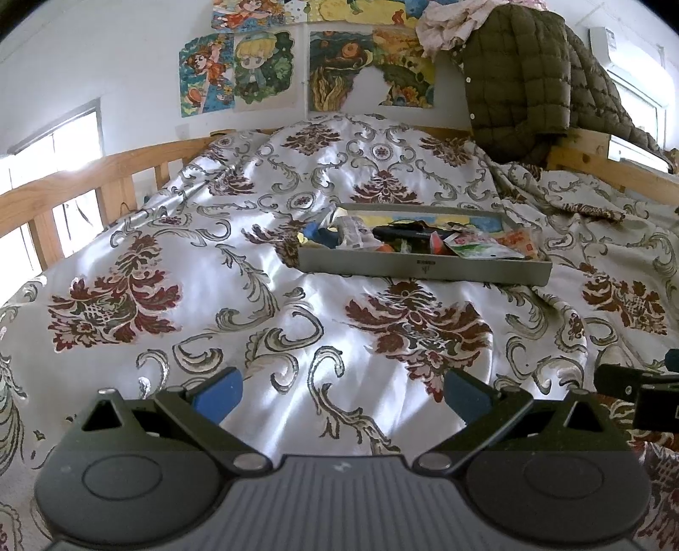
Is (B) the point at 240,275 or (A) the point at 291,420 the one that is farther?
(B) the point at 240,275

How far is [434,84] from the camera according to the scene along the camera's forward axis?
108.6 centimetres

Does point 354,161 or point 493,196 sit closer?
point 493,196

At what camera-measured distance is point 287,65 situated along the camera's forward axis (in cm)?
102.2

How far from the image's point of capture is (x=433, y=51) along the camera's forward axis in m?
0.910

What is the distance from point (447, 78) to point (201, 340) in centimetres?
139.1

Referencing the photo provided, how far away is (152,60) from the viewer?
0.915m

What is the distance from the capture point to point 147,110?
1040mm

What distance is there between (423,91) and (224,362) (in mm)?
1337

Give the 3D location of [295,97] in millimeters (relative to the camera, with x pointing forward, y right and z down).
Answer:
(1097, -198, -805)

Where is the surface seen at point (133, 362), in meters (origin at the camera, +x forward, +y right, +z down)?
(0.204, -0.166, 0.054)

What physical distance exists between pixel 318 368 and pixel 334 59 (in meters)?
1.286

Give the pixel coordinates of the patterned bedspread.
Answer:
(238, 322)

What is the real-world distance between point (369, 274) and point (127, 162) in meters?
0.564

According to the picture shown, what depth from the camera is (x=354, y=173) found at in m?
0.740

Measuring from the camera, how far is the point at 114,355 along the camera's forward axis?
20.2 centimetres

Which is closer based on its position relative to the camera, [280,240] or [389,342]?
[389,342]

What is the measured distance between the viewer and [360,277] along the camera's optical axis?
408 millimetres
